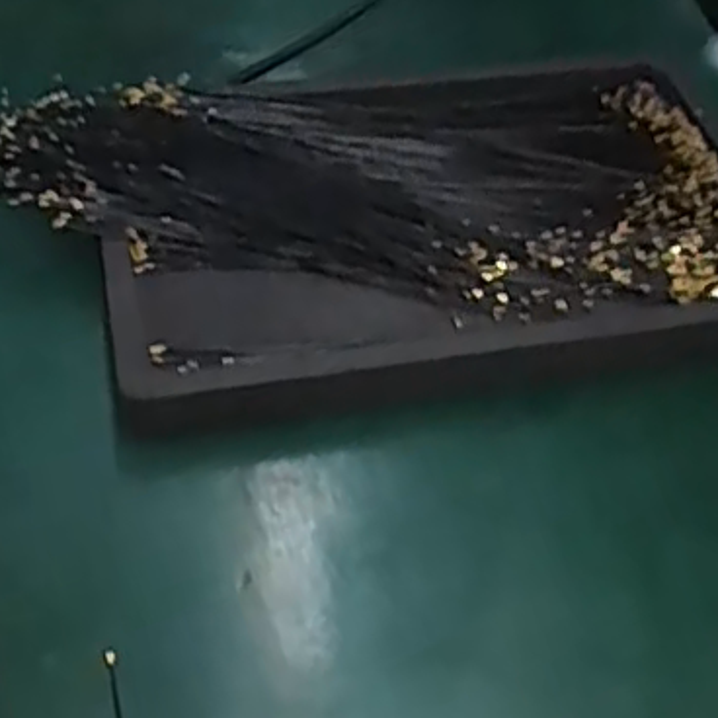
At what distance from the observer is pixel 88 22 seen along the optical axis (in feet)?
1.725

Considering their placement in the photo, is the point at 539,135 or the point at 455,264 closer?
the point at 455,264

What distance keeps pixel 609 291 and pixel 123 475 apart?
177mm

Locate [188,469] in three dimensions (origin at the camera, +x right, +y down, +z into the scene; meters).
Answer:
(-0.054, 0.035, 0.353)

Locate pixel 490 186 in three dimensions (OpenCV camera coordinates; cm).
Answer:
(4.9, -6.5, 41.9)

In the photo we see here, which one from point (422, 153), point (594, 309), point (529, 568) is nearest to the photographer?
point (529, 568)

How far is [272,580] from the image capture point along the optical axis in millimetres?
328

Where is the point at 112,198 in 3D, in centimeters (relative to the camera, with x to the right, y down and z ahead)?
(-8.7, -5.7, 39.5)

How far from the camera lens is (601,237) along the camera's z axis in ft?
1.328

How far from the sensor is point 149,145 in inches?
16.46

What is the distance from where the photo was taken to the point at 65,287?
380 mm

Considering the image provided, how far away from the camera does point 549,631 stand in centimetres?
32.4

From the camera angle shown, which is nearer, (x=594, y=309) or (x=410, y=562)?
(x=410, y=562)

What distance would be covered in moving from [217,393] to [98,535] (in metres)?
0.056

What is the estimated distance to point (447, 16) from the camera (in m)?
0.506

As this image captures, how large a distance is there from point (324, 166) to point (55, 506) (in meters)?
0.162

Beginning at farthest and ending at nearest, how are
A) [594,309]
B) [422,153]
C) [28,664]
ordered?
[422,153] → [594,309] → [28,664]

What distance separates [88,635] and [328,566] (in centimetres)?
7.1

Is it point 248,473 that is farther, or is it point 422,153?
point 422,153

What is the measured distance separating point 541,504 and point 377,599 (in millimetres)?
63

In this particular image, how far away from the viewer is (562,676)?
12.44 inches

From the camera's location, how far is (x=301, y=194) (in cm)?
40.9
